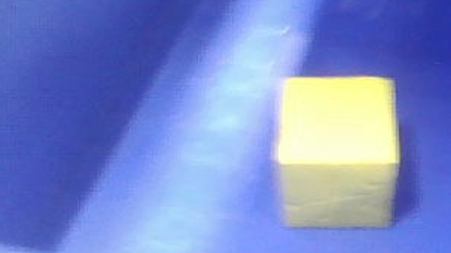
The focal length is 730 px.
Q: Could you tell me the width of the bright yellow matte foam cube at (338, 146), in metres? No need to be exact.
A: About 0.06 metres.
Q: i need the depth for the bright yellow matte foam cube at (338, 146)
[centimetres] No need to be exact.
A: About 36 centimetres.
